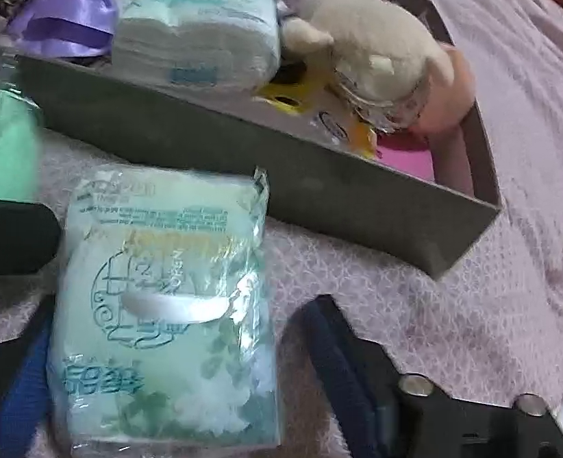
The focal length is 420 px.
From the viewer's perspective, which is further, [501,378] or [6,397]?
[501,378]

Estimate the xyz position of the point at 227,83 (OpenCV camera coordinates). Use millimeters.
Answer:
(-16, -46, 130)

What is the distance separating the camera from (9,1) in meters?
0.131

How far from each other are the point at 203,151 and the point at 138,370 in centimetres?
6.9

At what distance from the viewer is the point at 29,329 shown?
0.085 meters

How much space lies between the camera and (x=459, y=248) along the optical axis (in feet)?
0.447

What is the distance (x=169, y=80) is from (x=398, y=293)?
0.102m

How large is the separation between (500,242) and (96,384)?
16.5cm

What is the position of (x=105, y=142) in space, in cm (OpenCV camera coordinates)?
(-5.9, -2.9, 13.2)

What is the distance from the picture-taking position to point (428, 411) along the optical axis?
2.94 inches

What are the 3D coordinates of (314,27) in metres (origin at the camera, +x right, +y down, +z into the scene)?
(0.013, -0.065, 0.127)

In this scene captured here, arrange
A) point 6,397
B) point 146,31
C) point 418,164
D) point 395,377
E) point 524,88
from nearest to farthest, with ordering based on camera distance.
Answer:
point 6,397 → point 395,377 → point 146,31 → point 418,164 → point 524,88

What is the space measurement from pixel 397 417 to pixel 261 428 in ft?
0.102

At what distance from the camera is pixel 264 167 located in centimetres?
12.7

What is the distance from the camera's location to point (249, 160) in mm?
126

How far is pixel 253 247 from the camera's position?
105 mm

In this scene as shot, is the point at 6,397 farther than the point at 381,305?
No

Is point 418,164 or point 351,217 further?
point 418,164

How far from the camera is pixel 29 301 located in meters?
0.107

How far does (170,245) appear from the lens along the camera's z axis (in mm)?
99

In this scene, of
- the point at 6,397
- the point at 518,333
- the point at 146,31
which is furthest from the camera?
the point at 518,333

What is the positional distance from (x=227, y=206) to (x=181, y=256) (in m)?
0.018

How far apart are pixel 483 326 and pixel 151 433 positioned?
4.33 inches
